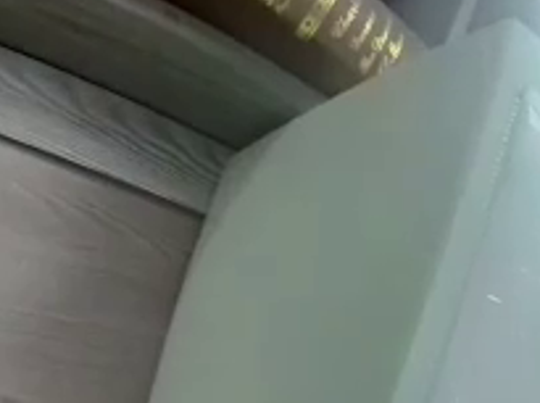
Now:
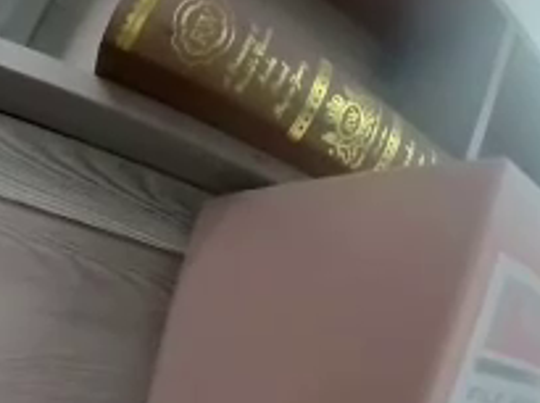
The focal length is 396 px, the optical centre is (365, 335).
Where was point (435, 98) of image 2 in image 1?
[410, 17]
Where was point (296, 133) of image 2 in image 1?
out of view
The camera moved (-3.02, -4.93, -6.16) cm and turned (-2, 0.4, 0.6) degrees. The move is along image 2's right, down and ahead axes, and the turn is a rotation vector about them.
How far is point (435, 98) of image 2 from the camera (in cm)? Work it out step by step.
Match in image 1: (410, 17)
Lens distortion: too large to triangulate
Estimated depth: about 30.7 cm
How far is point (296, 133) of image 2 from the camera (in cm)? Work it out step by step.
Match in image 1: out of view, so can't triangulate
Estimated depth: about 16.2 cm
